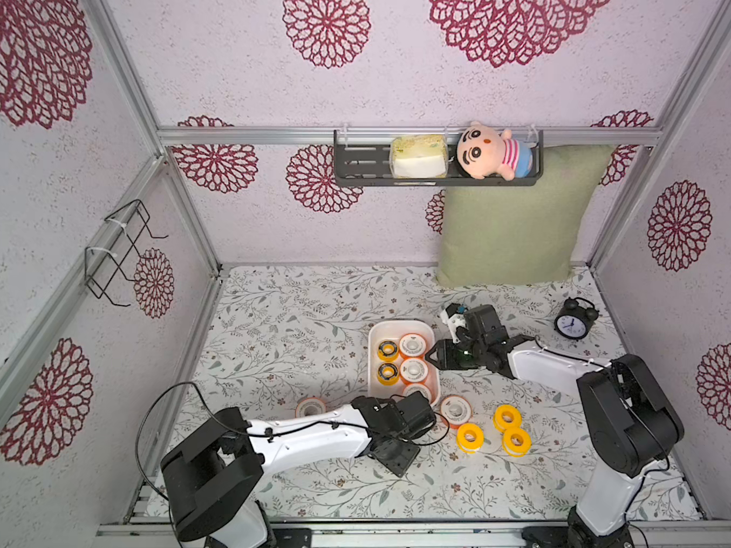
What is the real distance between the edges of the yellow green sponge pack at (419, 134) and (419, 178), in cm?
10.1
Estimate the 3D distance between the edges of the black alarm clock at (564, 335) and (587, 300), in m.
0.110
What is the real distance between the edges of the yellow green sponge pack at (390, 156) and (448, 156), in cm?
13.3
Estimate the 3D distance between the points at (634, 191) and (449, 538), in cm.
95.8
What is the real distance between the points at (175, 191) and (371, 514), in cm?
91.0
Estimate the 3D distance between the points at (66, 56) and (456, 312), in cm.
86.6
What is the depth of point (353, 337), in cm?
107.4
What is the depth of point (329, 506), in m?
0.809
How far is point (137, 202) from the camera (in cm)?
85.1
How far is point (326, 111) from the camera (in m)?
0.929
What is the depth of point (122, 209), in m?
0.825
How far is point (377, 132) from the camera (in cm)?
94.0
